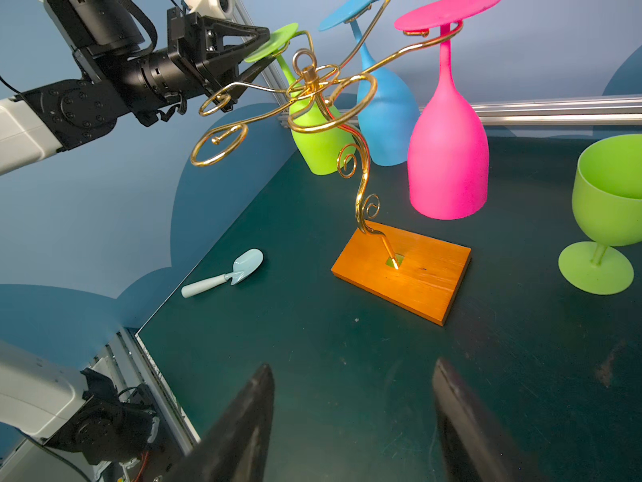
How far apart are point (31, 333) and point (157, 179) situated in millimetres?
388

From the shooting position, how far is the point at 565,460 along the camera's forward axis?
25.7 cm

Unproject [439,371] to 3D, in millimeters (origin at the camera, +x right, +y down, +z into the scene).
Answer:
(40, 41, 91)

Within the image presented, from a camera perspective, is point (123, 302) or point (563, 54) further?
point (123, 302)

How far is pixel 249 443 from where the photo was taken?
3.14 inches

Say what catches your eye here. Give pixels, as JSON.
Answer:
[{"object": "wine glass rack", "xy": [362, 183]}, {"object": "green wine glass", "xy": [319, 146]}]

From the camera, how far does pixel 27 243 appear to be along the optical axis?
0.60 m

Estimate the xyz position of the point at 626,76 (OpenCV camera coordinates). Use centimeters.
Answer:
(46.8, -23.5, 35.1)

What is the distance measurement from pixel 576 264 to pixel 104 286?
3.072 ft

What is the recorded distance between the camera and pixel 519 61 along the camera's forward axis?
0.42m

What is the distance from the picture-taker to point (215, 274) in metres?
0.71

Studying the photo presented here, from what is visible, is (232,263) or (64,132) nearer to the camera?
(64,132)

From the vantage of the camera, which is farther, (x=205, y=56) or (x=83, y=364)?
(x=83, y=364)

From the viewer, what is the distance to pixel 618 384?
263 millimetres

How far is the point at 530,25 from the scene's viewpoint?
1.236ft

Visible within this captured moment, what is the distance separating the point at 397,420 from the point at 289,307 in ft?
0.85

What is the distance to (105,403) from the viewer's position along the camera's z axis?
0.42 metres

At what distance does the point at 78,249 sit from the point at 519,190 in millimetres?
914
